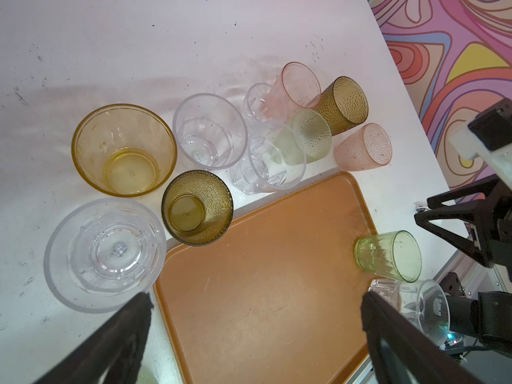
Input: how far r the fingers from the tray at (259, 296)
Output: around 245 mm
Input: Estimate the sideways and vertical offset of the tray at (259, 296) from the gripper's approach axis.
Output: right by 8 mm; down by 192 mm
